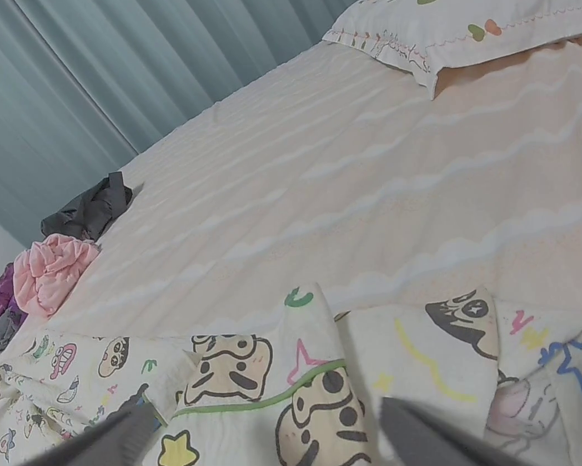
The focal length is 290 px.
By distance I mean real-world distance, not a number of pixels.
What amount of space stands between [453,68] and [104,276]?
0.56m

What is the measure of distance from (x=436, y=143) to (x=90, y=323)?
1.437ft

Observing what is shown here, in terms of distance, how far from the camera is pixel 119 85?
1.30 metres

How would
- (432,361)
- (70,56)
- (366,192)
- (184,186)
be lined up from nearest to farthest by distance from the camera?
(432,361) → (366,192) → (184,186) → (70,56)

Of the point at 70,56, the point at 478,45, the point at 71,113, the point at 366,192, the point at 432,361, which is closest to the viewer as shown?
the point at 432,361

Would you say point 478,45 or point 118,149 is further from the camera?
point 118,149

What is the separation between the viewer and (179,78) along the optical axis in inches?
51.98

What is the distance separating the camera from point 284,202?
284 mm

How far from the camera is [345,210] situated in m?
0.23

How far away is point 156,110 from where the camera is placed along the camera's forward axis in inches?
55.45

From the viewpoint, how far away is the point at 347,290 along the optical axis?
174mm

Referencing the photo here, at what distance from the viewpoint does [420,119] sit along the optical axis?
0.28 metres

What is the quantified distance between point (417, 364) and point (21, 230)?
2900mm

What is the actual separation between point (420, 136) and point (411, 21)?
0.20 m

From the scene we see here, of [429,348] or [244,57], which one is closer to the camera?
[429,348]

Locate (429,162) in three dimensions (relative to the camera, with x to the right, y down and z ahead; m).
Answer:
(0.114, -0.058, 0.224)

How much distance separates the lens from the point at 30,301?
15.61 inches

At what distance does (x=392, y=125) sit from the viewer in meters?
0.29

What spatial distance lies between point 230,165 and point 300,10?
120.5 centimetres

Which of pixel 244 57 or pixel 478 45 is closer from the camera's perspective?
pixel 478 45

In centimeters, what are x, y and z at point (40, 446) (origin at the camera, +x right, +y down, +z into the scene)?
(-21.9, 18.6, 15.4)

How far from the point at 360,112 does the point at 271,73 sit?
0.81m

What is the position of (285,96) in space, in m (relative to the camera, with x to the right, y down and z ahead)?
(-0.007, -0.299, 0.604)
